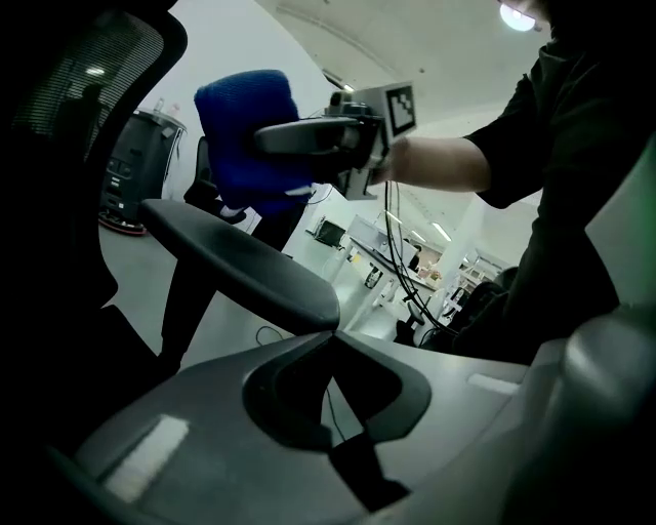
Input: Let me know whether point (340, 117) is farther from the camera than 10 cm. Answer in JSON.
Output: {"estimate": true}
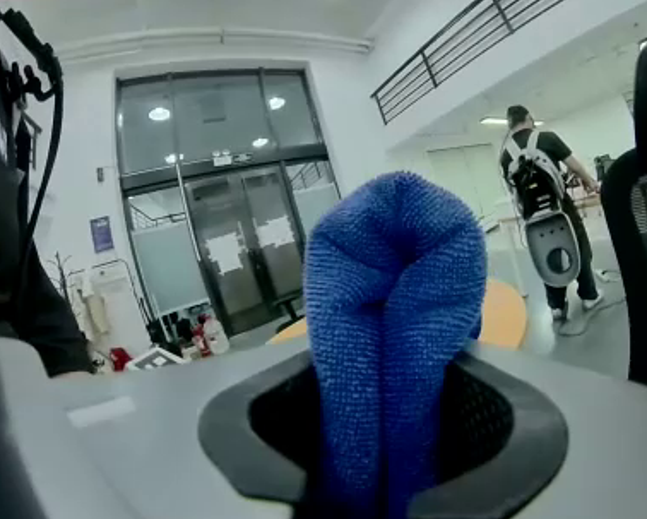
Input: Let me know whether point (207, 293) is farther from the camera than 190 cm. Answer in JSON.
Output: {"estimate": true}
